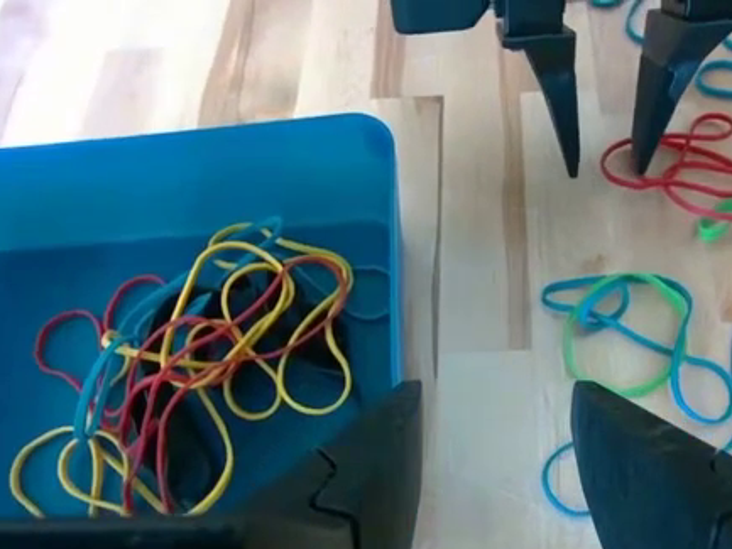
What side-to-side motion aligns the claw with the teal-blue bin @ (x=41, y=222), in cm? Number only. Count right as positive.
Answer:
-21
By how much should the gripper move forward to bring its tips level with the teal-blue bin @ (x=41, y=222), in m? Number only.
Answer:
0.17
